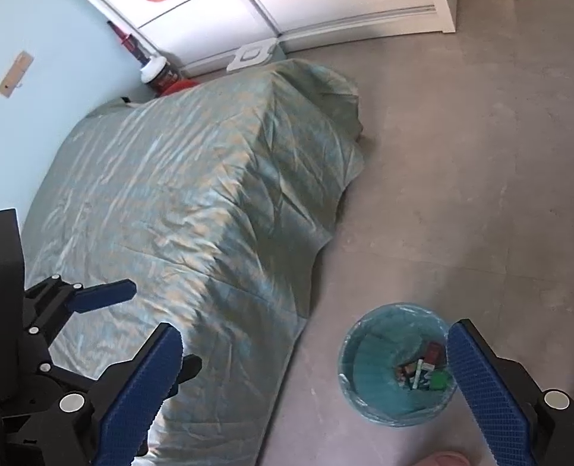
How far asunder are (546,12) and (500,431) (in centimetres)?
154.6

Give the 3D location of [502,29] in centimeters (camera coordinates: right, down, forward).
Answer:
(77.4, -74.6, 101.9)

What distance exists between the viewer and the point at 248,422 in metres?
0.85

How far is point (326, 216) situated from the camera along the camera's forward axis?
1.01m

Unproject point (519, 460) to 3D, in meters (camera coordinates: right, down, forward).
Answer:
(0.052, 0.054, 0.060)

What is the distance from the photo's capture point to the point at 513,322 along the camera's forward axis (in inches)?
28.51

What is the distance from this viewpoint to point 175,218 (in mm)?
838

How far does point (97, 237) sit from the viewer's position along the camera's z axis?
1.02 m

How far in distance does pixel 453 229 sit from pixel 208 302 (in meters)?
0.63

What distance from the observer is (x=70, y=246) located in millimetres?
1119

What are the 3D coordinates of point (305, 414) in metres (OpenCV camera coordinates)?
(0.042, 0.493, 0.911)

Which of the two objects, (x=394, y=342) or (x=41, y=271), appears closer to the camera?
(x=394, y=342)

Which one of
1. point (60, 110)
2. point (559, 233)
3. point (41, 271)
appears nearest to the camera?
point (559, 233)

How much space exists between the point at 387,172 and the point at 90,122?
1.42 meters

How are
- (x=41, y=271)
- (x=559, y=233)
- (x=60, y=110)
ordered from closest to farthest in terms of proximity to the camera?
(x=559, y=233) → (x=41, y=271) → (x=60, y=110)

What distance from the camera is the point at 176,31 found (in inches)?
71.33

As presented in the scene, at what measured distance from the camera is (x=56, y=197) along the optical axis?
55.94 inches

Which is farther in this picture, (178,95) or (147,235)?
(178,95)

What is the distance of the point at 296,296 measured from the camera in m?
0.96

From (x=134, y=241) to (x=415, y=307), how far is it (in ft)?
2.27

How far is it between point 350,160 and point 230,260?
0.47 metres

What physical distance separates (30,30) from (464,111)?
7.338 feet

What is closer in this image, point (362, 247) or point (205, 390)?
point (205, 390)
